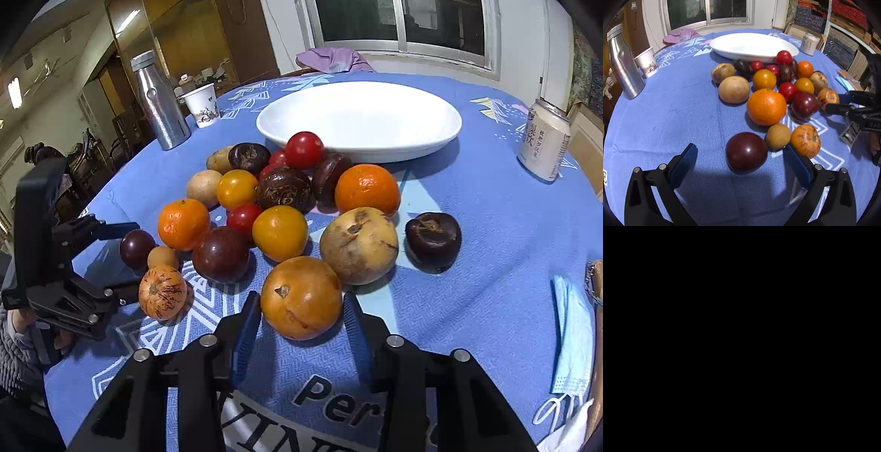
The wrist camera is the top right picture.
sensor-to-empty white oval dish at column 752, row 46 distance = 0.297 m
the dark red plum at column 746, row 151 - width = 0.039 m
